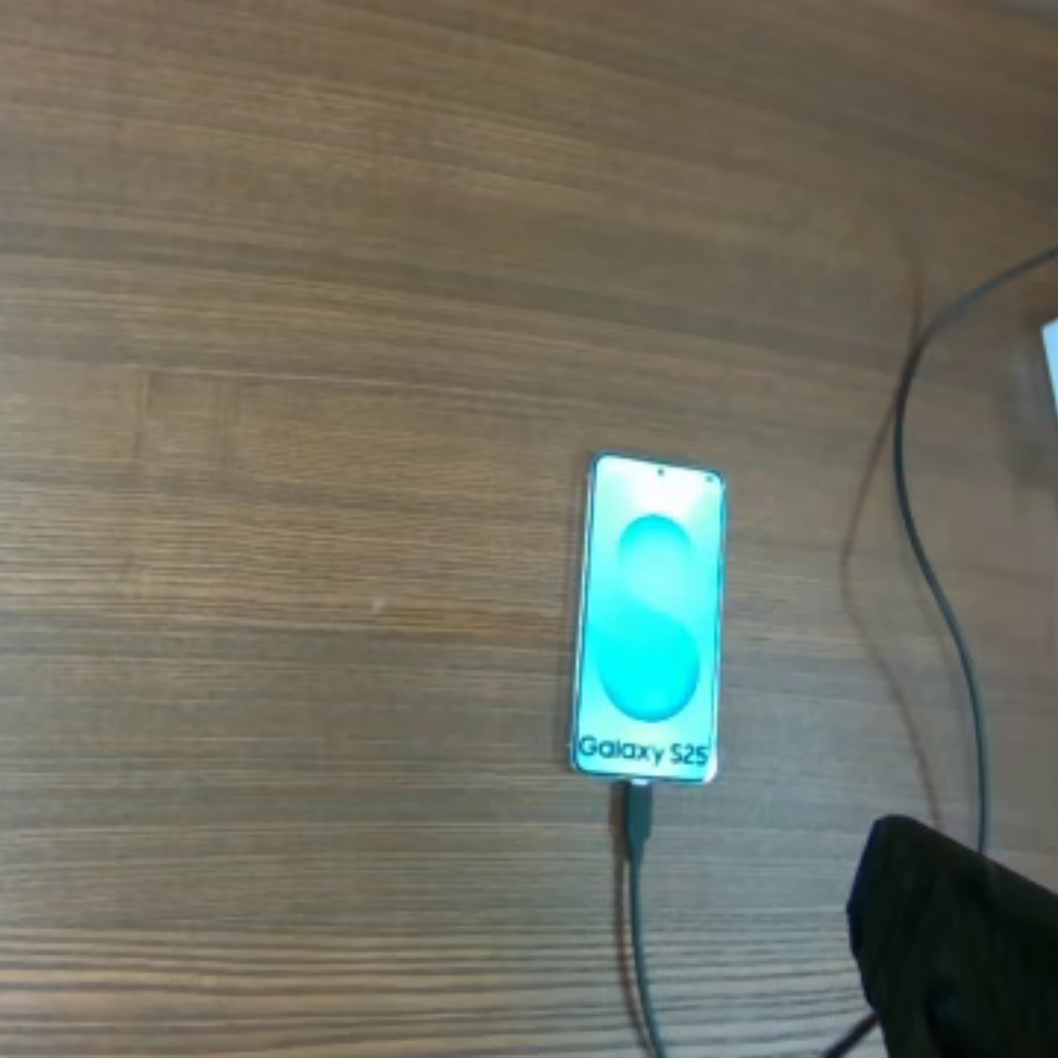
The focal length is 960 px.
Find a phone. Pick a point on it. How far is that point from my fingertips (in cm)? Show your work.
Where the fingertips would meet: pixel (389, 868), depth ≈ 9.5 cm
Phone: pixel (648, 656), depth ≈ 43.3 cm
Forward = object depth - fingertip depth = 43.3 - 9.5 = 33.8 cm
Right of the fingertips ≈ 11.4 cm
Down from the fingertips ≈ 2.3 cm
Total distance = sqrt(forward^2 + right^2 + down^2) = sqrt(33.8^2 + 11.4^2 + 2.3^2) = 35.7 cm
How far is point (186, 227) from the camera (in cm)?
41.2
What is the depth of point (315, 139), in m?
0.43
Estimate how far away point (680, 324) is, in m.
0.47
